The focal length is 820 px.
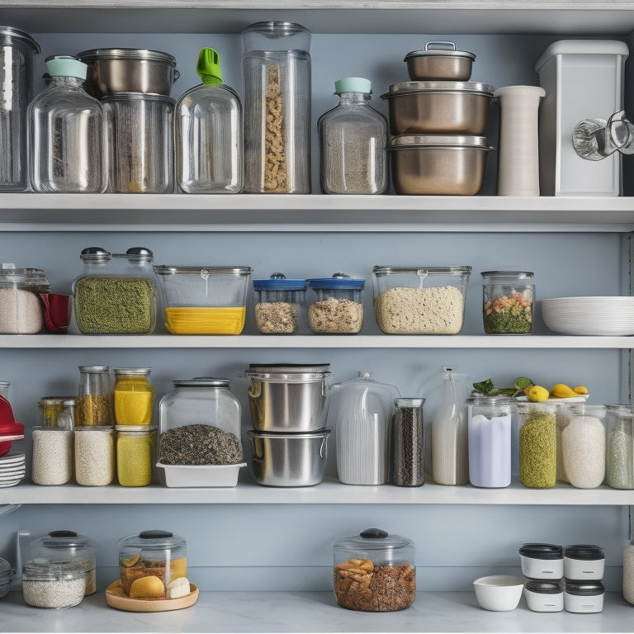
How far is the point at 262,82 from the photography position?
185 centimetres

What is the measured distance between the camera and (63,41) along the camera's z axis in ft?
6.73

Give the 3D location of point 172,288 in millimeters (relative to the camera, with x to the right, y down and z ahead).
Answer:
(-332, -65, 1876)

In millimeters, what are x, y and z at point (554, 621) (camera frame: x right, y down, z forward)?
(526, 674, 1812)

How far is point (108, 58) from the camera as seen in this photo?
1.84m

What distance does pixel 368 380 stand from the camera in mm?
1976

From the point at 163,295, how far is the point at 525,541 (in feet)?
3.58

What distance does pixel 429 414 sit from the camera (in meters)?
2.02

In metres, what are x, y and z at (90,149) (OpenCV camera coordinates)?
(-0.50, -0.37, 1.82)

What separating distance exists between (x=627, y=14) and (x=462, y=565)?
1.38 metres

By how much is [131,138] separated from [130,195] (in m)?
0.14

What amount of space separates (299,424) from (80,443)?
0.50 m

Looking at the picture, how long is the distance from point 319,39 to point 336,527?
1.24 m

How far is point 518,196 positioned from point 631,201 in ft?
0.79

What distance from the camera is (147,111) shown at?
72.9 inches

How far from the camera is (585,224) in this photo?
2.05 m

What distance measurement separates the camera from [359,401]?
76.0 inches

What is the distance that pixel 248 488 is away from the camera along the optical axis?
1.88m
